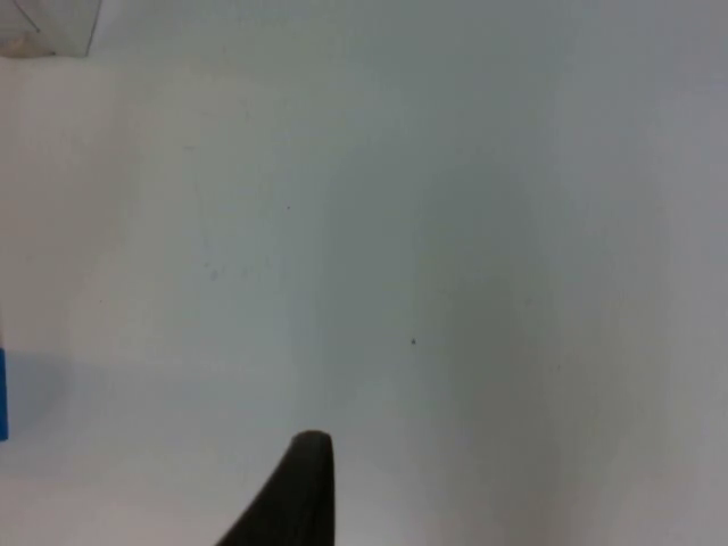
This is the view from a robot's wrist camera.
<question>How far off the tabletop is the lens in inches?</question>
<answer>approximately 14 inches</answer>
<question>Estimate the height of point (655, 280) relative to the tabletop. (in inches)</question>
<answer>approximately 0 inches</answer>
